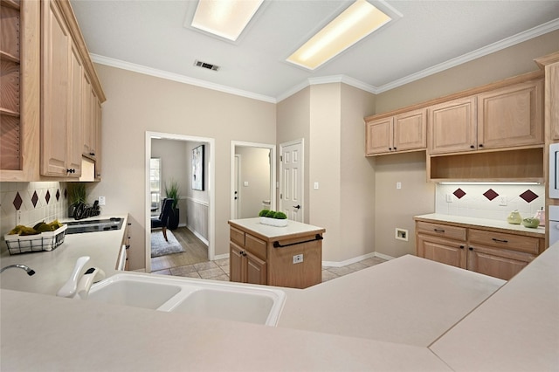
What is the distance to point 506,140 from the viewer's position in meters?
2.53

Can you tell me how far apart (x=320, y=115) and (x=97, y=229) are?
3230mm

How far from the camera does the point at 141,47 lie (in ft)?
9.64

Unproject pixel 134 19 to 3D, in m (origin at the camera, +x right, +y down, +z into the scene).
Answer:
(-1.47, -1.70, 2.46)

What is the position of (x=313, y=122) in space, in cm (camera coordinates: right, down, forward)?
(54, -102, 386)

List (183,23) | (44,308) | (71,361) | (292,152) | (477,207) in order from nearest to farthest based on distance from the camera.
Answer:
(71,361), (44,308), (183,23), (477,207), (292,152)

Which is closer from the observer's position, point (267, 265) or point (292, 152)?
point (267, 265)

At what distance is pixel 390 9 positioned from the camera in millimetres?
2252

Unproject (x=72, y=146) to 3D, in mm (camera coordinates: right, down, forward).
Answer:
(-1350, -259, 1566)

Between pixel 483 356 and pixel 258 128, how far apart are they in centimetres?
440

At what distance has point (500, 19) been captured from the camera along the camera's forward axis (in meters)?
2.41

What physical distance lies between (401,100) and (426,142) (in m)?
0.99

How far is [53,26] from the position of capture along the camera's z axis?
1.26 m

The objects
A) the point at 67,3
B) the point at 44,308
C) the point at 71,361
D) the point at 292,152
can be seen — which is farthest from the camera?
the point at 292,152

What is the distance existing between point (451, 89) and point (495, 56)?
20.5 inches

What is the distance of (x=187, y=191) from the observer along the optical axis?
6.82 m

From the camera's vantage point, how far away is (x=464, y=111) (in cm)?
284

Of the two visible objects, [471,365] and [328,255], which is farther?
[328,255]

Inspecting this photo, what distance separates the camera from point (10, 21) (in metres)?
1.00

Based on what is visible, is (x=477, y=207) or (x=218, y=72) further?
(x=218, y=72)

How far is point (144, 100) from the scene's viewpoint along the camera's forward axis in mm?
3441

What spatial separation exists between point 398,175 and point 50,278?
4065mm

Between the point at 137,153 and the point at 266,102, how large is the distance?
239 centimetres
